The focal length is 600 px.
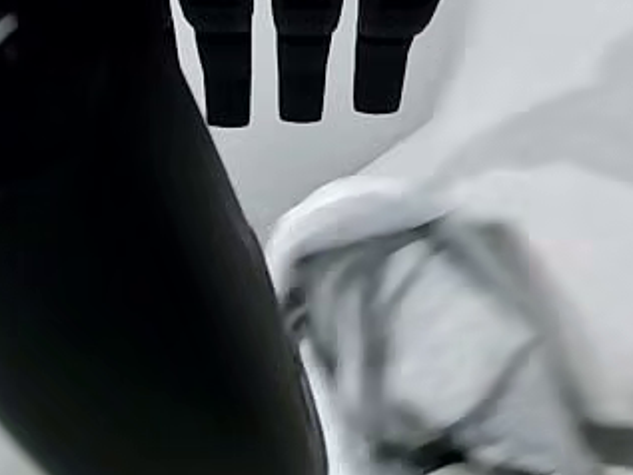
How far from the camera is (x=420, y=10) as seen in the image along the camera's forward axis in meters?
0.115

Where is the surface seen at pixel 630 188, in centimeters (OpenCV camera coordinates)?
(14.6, -2.4, 29.4)

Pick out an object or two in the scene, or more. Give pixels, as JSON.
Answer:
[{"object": "cloth", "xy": [514, 364]}]

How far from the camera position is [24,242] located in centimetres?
6.2

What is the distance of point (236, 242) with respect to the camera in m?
0.079

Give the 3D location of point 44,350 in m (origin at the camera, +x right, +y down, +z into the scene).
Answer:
(-0.032, 0.013, 0.071)

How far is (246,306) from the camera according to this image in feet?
0.270

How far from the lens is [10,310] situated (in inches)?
2.62

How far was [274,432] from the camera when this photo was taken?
0.096 metres

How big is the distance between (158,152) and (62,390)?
3.3 centimetres

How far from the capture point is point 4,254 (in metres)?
0.062

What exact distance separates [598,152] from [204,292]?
28.3 centimetres

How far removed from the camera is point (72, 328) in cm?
6.9
